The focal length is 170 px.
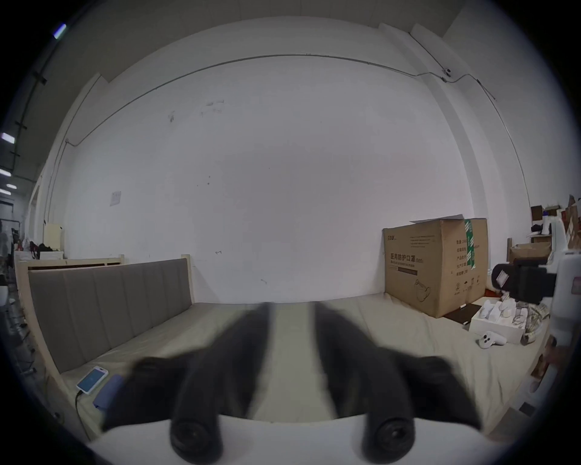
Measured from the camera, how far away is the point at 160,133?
128.5cm

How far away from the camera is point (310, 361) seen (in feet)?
1.611

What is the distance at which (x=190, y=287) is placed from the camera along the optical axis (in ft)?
3.764

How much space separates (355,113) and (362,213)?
971 millimetres

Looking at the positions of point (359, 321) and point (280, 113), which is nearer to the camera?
point (359, 321)

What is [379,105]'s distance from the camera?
1.293 m

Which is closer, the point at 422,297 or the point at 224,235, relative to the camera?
the point at 422,297

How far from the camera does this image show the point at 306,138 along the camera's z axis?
126.5 cm

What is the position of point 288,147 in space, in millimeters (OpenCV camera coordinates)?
(-15, -684, 1261)

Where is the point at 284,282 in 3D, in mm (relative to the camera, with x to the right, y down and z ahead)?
(-46, 354, 1194)

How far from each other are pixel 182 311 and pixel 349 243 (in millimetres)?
1282

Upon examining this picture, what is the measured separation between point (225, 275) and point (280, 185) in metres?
0.785

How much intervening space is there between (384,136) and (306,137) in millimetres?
736

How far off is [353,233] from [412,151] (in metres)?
1.053

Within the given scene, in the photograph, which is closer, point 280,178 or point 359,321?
point 359,321

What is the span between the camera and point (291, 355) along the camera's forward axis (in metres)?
0.536

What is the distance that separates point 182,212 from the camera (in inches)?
48.31

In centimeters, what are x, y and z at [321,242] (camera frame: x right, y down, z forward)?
(21.7, 6.9, 121.3)

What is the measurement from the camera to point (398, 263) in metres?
1.006

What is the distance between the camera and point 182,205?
1.231m

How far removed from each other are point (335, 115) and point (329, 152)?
0.426m
